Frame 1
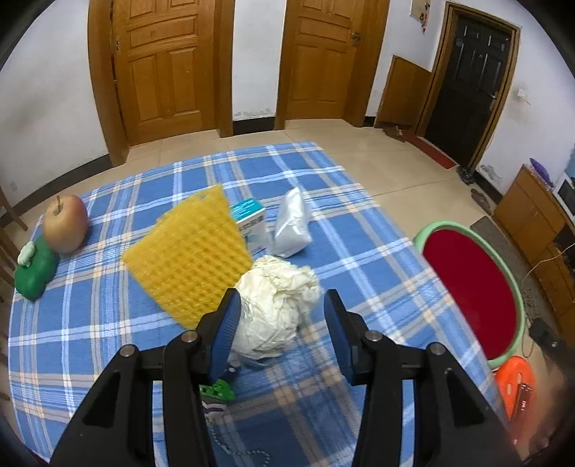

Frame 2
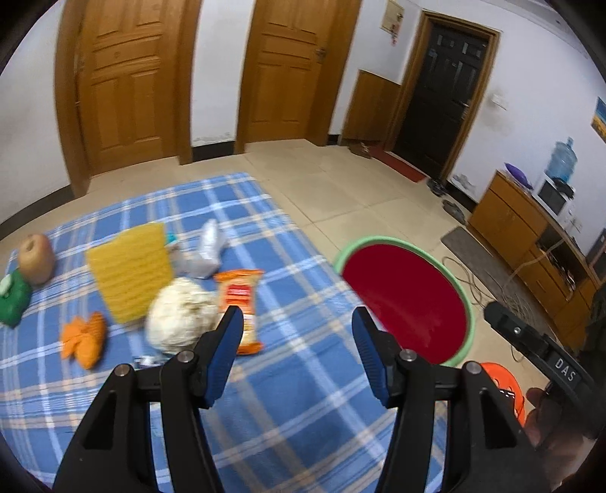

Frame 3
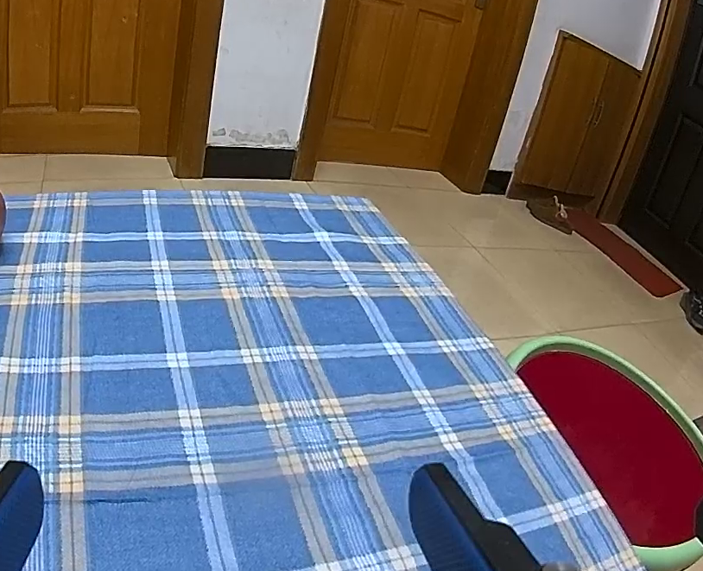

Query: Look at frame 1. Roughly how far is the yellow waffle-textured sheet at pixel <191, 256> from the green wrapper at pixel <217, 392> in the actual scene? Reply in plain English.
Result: The vector from the yellow waffle-textured sheet at pixel <191, 256> to the green wrapper at pixel <217, 392> has a length of 9.0 centimetres.
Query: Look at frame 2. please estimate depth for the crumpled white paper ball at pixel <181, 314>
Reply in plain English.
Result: Looking through the camera, the crumpled white paper ball at pixel <181, 314> is about 15.7 centimetres away.
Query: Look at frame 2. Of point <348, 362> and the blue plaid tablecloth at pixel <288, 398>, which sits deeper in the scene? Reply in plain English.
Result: Between point <348, 362> and the blue plaid tablecloth at pixel <288, 398>, the more distant from the lens is point <348, 362>.
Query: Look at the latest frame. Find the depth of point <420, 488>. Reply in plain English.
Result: From the lens, point <420, 488> is about 10.9 centimetres away.
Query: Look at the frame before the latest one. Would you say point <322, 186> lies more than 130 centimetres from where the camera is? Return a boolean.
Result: True
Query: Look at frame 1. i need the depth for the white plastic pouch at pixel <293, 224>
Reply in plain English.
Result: In camera coordinates, the white plastic pouch at pixel <293, 224> has a depth of 18.9 centimetres.
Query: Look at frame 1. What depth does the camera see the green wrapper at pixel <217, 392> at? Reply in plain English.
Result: The green wrapper at pixel <217, 392> appears at a camera distance of 11.1 centimetres.
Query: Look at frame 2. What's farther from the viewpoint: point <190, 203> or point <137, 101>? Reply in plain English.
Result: From the camera's viewpoint, the farther of point <190, 203> and point <137, 101> is point <137, 101>.
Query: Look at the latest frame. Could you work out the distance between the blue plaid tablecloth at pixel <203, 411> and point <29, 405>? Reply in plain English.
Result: The actual distance between the blue plaid tablecloth at pixel <203, 411> and point <29, 405> is close to 9.8 centimetres.
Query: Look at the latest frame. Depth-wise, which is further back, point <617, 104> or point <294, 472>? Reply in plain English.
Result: Ranking point <617, 104> and point <294, 472> by depth, the farther comes out as point <617, 104>.
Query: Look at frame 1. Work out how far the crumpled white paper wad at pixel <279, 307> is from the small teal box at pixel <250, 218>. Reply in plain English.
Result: Measured point to point, the crumpled white paper wad at pixel <279, 307> and the small teal box at pixel <250, 218> are 7.6 centimetres apart.
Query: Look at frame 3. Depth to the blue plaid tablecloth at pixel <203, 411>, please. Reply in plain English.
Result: The z-distance from the camera to the blue plaid tablecloth at pixel <203, 411> is 27.9 centimetres.
